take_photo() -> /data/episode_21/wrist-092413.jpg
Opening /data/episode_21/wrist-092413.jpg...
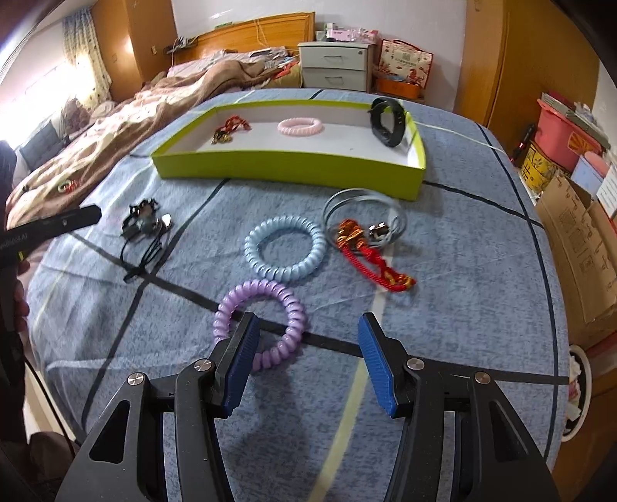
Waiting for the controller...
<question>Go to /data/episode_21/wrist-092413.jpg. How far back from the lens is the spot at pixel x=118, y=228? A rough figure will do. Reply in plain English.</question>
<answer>Depth: 19 cm.</answer>
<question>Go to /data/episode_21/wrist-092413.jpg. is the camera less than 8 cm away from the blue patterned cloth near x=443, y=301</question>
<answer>Nope</answer>
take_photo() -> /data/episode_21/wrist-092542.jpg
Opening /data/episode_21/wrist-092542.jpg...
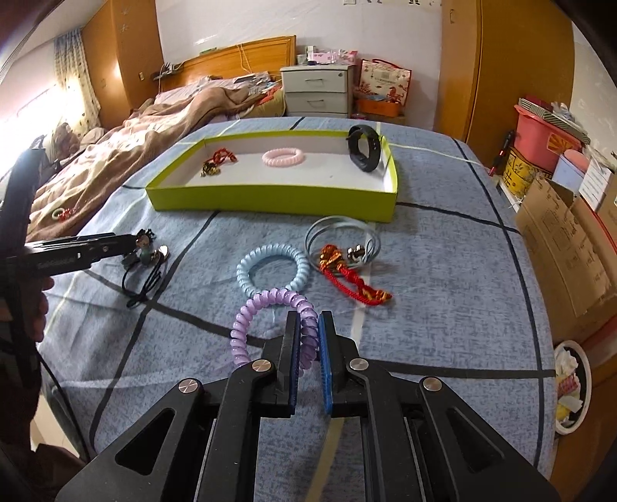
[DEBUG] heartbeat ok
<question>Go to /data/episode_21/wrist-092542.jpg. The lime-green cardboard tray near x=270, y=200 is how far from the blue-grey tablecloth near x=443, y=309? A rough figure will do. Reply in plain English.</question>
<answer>roughly 17 cm</answer>
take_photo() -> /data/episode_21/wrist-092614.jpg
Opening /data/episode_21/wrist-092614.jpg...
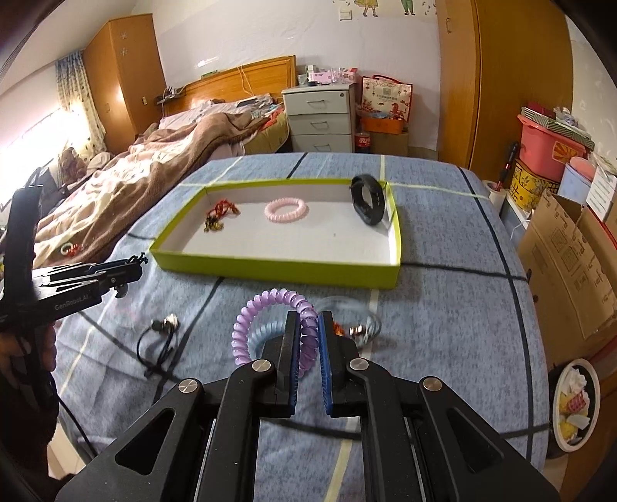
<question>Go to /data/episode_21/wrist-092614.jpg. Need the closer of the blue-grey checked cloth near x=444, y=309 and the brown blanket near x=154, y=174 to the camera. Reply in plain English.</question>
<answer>The blue-grey checked cloth.</answer>
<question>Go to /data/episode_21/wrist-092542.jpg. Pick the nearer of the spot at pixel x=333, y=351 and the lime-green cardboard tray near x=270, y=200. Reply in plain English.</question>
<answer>The spot at pixel x=333, y=351 is closer.</answer>
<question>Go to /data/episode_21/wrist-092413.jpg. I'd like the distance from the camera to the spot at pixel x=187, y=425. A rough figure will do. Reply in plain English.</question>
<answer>That's 5 cm.</answer>
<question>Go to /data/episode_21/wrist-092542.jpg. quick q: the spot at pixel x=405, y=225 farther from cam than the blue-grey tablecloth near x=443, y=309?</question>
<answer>Yep</answer>
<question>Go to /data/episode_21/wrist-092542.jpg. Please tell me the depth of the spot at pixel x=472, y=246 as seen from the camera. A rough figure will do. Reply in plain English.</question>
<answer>Approximately 18 cm.</answer>
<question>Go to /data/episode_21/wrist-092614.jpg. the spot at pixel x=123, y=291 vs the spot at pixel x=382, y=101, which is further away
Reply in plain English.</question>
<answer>The more distant is the spot at pixel x=382, y=101.</answer>
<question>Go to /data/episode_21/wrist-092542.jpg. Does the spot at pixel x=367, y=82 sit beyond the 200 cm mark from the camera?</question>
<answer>Nope</answer>
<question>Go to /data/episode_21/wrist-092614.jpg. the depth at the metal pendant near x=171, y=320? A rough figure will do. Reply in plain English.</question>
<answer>20 cm or so.</answer>
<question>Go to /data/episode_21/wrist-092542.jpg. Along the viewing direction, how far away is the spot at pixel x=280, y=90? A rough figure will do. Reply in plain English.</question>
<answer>Maybe 122 cm.</answer>
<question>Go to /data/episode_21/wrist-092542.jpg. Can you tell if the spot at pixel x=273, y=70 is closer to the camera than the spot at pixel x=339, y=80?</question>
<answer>Nope</answer>
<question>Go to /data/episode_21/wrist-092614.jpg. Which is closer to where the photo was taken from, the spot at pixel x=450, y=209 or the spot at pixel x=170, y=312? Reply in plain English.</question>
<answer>the spot at pixel x=170, y=312</answer>
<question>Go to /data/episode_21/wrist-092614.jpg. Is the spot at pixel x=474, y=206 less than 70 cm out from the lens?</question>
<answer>Yep</answer>
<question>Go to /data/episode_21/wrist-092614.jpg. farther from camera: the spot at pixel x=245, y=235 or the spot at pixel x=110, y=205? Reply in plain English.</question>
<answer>The spot at pixel x=110, y=205 is farther.</answer>
